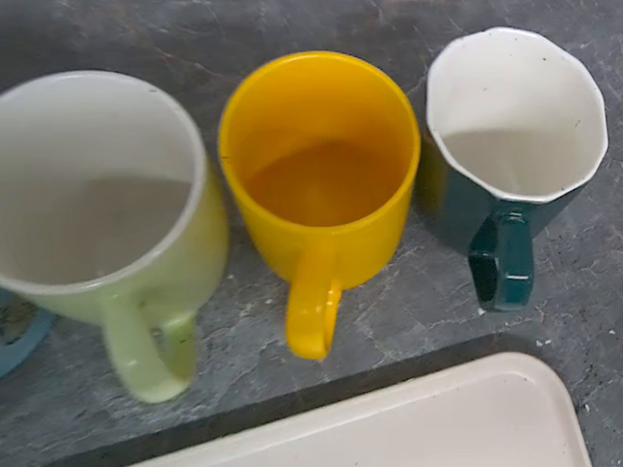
The depth of pixel (601, 143) is 22.3cm.
The depth of pixel (5, 160) is 26.1cm.
The depth of pixel (281, 276) is 30.9cm.
The depth of pixel (436, 191) is 25.6cm.
The depth of pixel (553, 404) is 28.8cm.
The depth of pixel (176, 2) is 39.5cm.
The distance between the camera and pixel (367, 424) comes out to 29.8cm.
The actual distance between pixel (601, 143) and pixel (367, 424) is close to 17.7cm.
